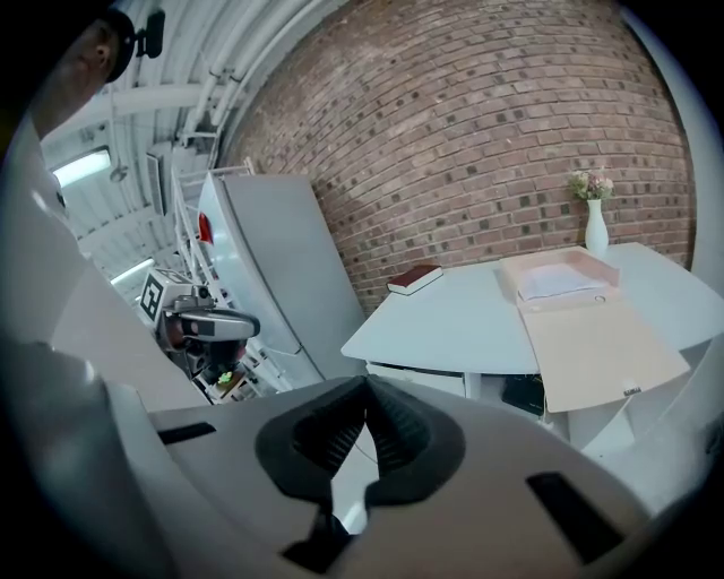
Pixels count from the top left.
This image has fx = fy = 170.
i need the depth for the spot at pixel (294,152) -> 37.4 inches.
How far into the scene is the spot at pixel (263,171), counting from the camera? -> It's roughly 45.7 inches from the lens.
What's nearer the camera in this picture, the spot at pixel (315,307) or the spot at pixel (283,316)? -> I'd say the spot at pixel (283,316).
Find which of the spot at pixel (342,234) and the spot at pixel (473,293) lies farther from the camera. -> I think the spot at pixel (342,234).
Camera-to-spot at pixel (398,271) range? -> 39.6 inches or so.
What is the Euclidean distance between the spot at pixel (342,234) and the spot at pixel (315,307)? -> About 19.9 inches, straight-line.
